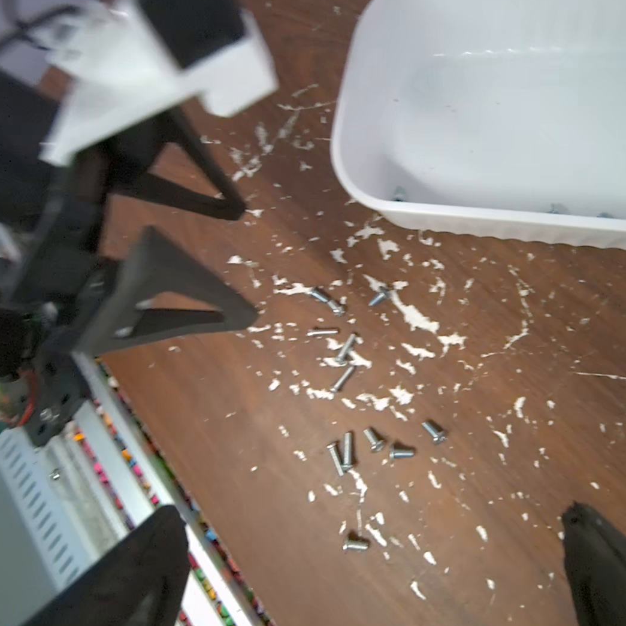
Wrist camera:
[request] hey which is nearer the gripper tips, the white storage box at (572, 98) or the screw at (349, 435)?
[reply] the screw
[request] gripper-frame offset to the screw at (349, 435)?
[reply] left: 0.017 m; down: 0.121 m; forward: 0.156 m
